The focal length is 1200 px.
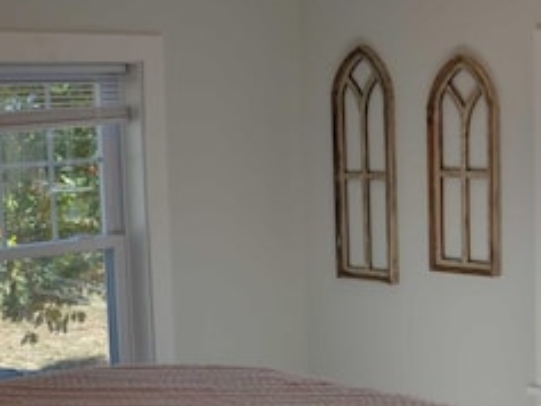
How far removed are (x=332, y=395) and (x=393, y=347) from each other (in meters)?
1.66

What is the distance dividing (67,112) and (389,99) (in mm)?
1178

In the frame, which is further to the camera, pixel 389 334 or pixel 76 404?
pixel 389 334

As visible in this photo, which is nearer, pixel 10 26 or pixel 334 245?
pixel 10 26

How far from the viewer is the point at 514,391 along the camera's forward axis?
4267 mm

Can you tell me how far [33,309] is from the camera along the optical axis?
14.2 ft

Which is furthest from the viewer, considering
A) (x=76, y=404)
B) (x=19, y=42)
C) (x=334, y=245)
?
(x=334, y=245)

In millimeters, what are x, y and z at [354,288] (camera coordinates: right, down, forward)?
(339, 344, 4796)

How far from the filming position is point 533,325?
4.17 meters

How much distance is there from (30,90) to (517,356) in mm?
1936

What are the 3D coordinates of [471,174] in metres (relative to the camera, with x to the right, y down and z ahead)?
(0.73, -0.10, 4.29)

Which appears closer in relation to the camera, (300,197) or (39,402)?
(39,402)

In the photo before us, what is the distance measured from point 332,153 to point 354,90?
278mm

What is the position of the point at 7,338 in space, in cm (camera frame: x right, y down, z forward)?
(-90, 47, 427)

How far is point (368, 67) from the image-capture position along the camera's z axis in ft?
15.2

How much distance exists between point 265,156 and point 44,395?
1919 millimetres

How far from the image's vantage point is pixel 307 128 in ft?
16.1

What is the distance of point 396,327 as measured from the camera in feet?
15.2

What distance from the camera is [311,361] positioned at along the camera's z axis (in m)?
5.04

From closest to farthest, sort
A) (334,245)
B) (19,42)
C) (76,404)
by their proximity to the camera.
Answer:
(76,404), (19,42), (334,245)

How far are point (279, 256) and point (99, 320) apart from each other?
80cm

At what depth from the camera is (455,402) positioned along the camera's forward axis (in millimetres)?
4493

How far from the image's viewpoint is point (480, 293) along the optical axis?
4338 millimetres
